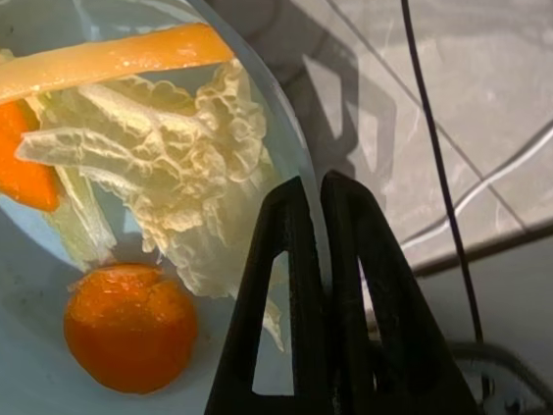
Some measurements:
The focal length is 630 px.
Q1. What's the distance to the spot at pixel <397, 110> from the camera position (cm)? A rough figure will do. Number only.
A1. 73

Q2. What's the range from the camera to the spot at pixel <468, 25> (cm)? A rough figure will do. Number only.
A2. 64

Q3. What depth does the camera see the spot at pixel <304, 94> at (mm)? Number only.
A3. 721

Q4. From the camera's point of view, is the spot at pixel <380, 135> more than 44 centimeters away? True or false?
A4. true

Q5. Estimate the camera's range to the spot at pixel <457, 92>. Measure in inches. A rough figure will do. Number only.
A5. 28

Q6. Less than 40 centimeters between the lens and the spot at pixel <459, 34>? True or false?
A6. false

